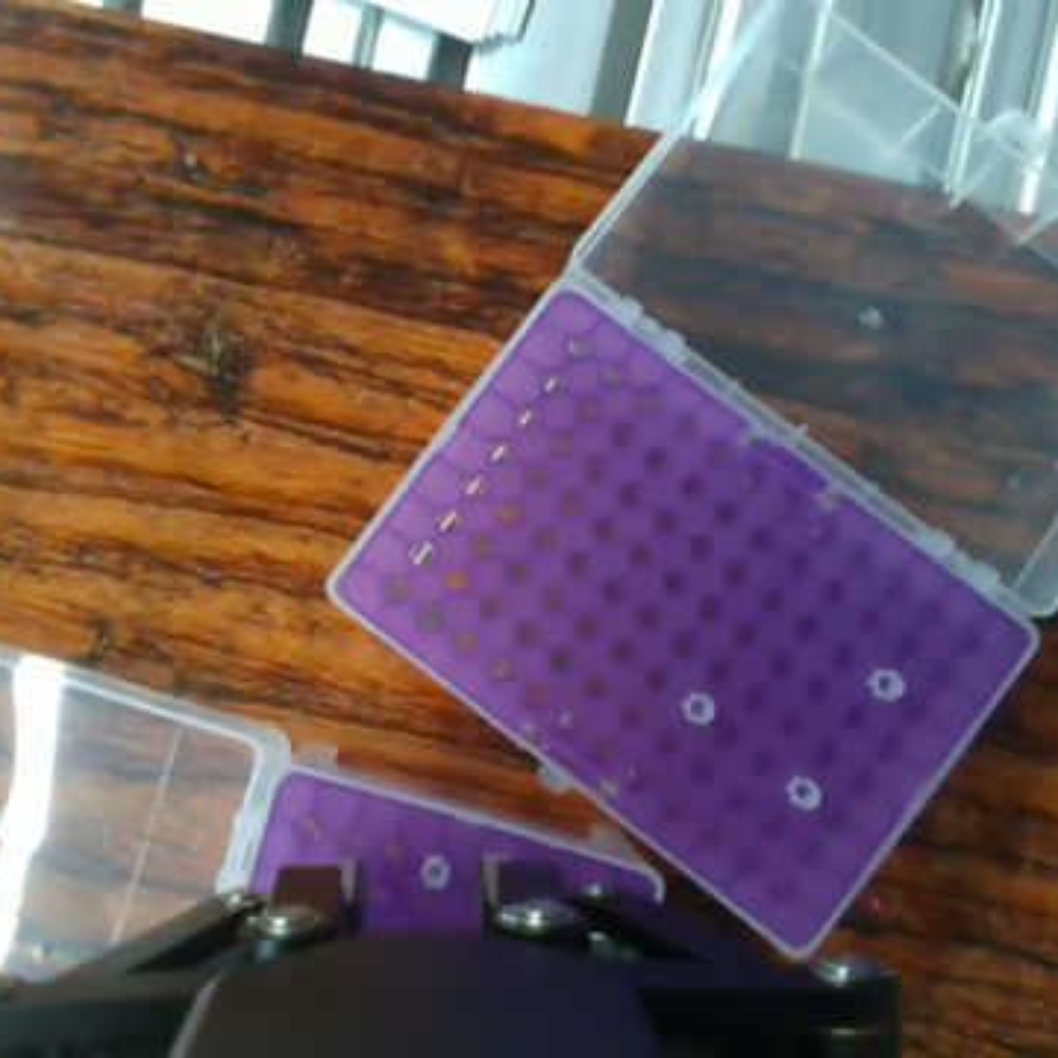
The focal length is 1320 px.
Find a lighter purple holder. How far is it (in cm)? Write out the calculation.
Position in the image: (662, 601)
Edge pixels: (443, 432), (924, 800)
Size in the image = √((924 − 443)² + (800 − 432)²) = 606 px
Physical size ≈ 12.2 cm
Depth = focal length × physical size / size in the image = 1320 × 12.2 / 606 = 26.6 cm
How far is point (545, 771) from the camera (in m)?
0.272
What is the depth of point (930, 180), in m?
0.315
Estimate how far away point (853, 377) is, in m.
0.314
